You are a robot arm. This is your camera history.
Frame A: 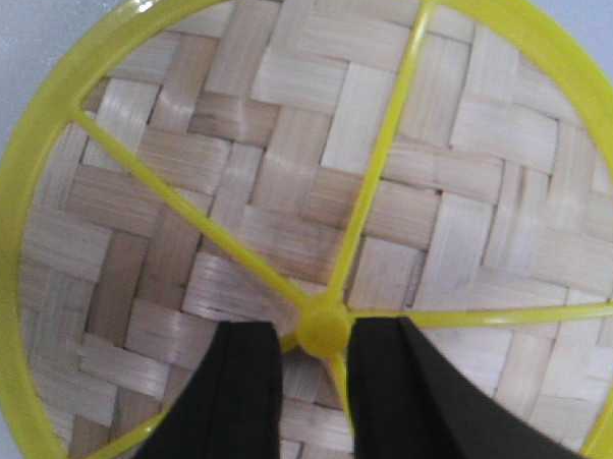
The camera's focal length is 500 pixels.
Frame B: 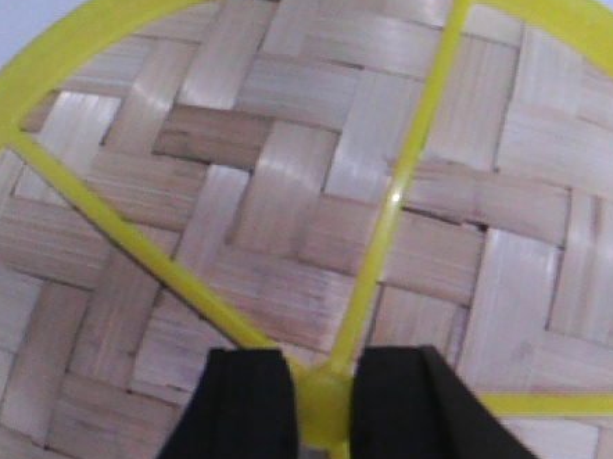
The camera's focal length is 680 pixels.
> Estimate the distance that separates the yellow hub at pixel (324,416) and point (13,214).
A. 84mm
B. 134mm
A
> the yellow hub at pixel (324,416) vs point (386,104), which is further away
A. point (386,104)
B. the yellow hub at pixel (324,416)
A
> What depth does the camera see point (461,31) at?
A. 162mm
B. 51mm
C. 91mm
A
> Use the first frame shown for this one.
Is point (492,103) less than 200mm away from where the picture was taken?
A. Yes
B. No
A
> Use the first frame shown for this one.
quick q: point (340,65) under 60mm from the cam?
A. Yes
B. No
B
